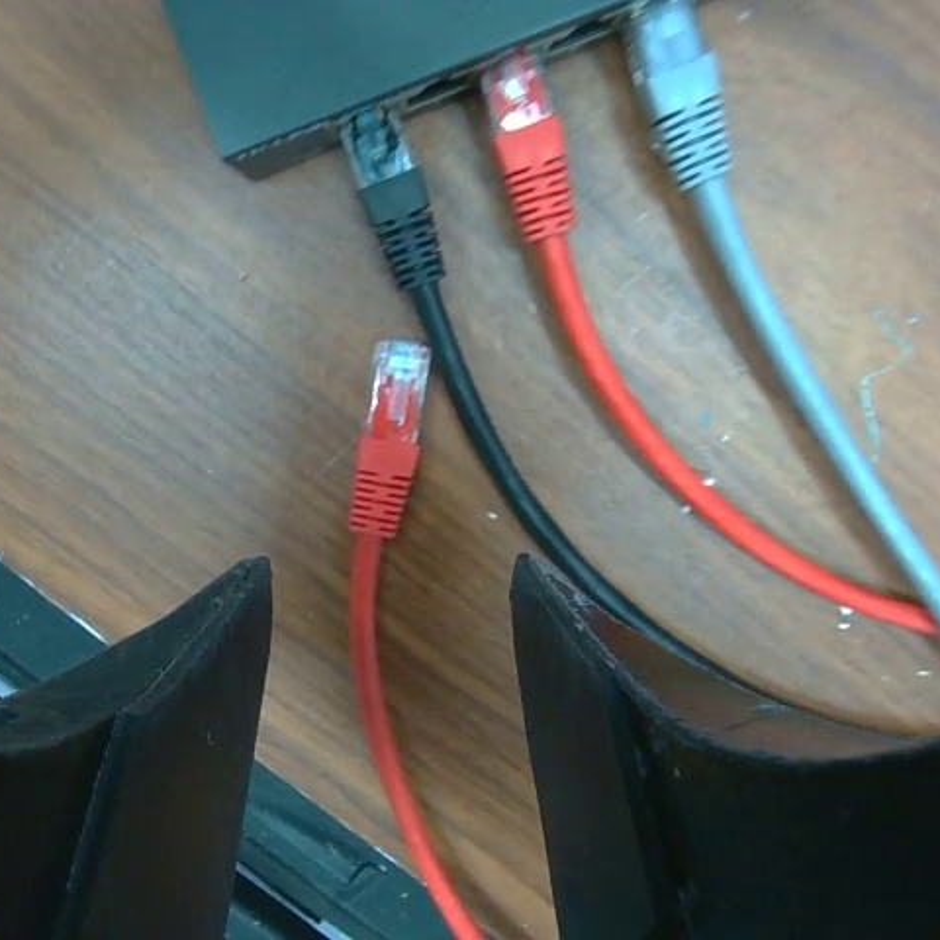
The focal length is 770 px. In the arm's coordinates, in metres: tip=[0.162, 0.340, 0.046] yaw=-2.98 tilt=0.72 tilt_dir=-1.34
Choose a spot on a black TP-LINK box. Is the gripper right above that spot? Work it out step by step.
Black TP-LINK box: pixel (282, 69)
Where the gripper would land: (399, 535)
Gap right in the picture ≈ -0.019 m
Gap up in the picture ≈ 0.093 m
Picture right, in the arm's axes = (cos(yaw), sin(yaw)) = (cos(-2.98), sin(-2.98)) = (-0.987, -0.161)
Picture up, in the arm's axes = (-sin(yaw), cos(yaw)) = (0.161, -0.987)
Move = gap right × picture right + gap up × picture up = -0.019 × (-0.987, -0.161) + 0.093 × (0.161, -0.987) = (0.034, -0.089) m
New position = tip + move = (0.162, 0.340) + (0.034, -0.089) = (0.196, 0.251) m
Distance to move = √(0.034² + (-0.089)²) = 0.095 m
Lined up (within 0.02 m)? 0.095 ≥ 0.02, so no
